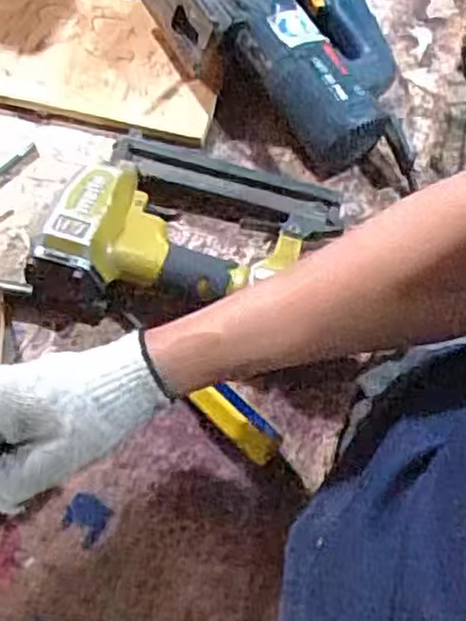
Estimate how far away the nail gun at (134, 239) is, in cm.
55.4
